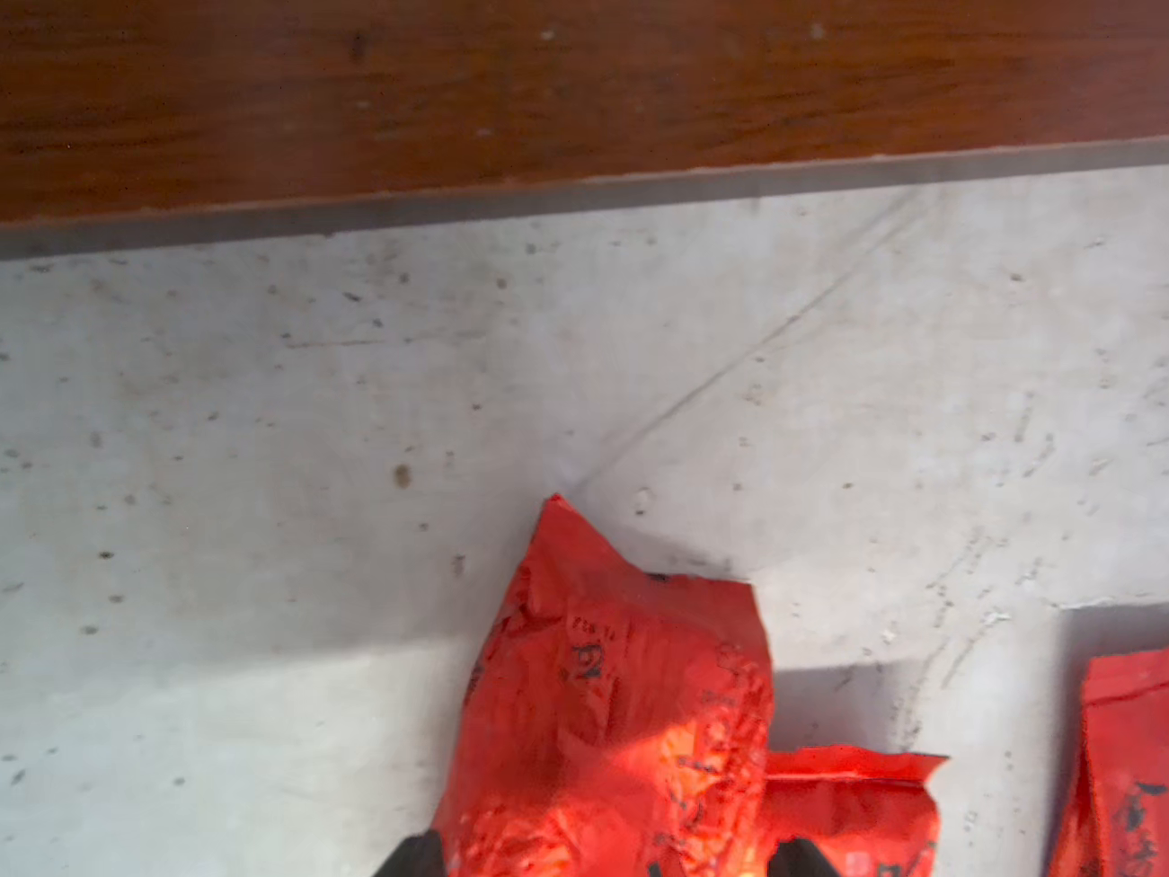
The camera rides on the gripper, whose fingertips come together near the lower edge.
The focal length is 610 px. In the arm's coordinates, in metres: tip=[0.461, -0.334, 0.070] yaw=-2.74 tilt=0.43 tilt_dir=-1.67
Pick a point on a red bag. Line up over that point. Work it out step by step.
Red bag: at (607, 775)
Where the gripper would land: (600, 830)
Gap right in the image: about 0.001 m
Gap up in the image: about 0.008 m
Image right, in the arm's axes = (cos(yaw), sin(yaw)) = (cos(-2.74), sin(-2.74)) = (-0.920, -0.391)
Image up, in the arm's axes = (-sin(yaw), cos(yaw)) = (0.391, -0.920)
Move = gap right * image right + gap up * image up = 0.001 * (-0.920, -0.391) + 0.008 * (0.391, -0.920) = (0.002, -0.008) m
Target = tip + move = (0.461, -0.334) + (0.002, -0.008) = (0.463, -0.342) m
Distance to move = sqrt(0.002^2 + (-0.008)^2) = 0.008 m
Lined up to begin with (within 0.02 m)? 0.008 < 0.02, so yes
